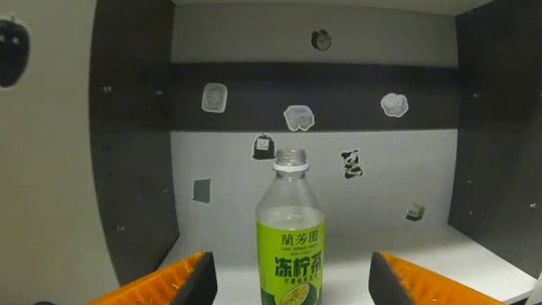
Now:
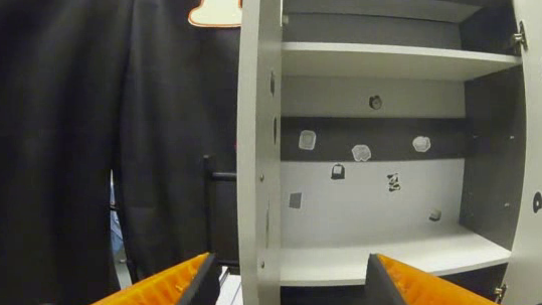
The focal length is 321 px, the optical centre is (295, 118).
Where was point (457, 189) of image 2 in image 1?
[447, 175]
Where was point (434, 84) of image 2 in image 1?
[411, 17]
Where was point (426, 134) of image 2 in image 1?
[402, 90]
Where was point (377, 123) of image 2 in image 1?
[324, 72]
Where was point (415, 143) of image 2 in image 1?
[385, 104]
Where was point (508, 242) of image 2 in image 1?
[534, 264]
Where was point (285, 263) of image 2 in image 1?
hidden
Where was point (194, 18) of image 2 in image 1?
out of view
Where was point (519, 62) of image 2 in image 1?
out of view
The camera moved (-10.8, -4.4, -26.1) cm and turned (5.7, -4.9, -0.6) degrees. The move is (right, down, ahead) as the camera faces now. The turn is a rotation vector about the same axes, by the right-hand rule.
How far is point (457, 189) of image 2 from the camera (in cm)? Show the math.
Same point in image 1: (447, 175)
Lens distortion: too large to triangulate
Depth ≈ 74.2 cm
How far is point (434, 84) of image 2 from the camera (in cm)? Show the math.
Same point in image 1: (411, 17)
Lens distortion: too large to triangulate
Depth ≈ 75.4 cm
